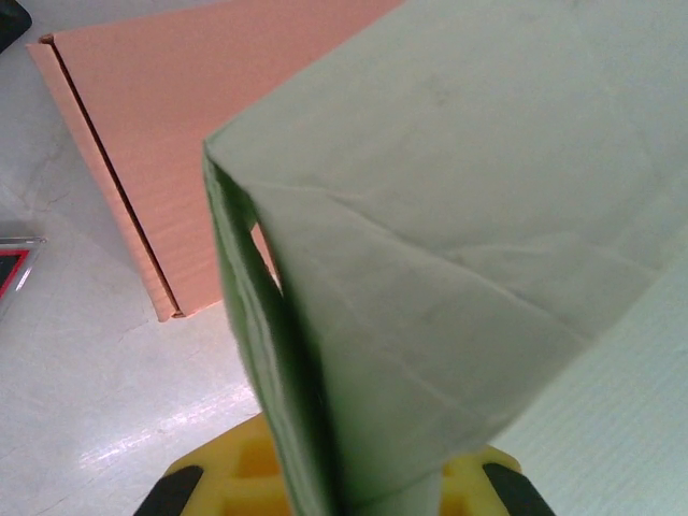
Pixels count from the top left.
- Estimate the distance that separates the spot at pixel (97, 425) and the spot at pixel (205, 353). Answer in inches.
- ~2.3 in
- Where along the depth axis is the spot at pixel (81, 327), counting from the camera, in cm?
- ~18.4 cm
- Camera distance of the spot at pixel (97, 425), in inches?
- ~7.7 in
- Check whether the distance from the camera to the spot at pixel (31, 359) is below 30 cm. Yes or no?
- yes
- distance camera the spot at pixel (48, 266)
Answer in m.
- ~0.173 m
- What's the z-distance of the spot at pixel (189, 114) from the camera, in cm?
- ~14.8 cm
